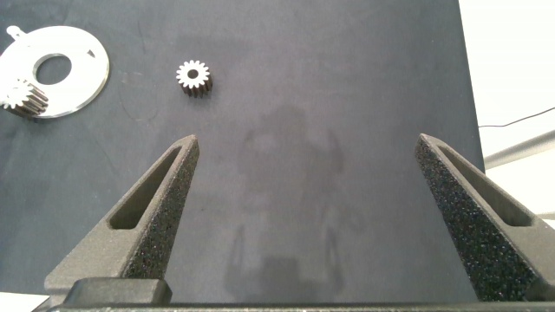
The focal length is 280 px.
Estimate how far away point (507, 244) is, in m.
0.07
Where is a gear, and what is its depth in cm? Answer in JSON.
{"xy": [193, 77], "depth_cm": 37.2}
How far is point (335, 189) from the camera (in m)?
0.36
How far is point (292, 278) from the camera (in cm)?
32.6
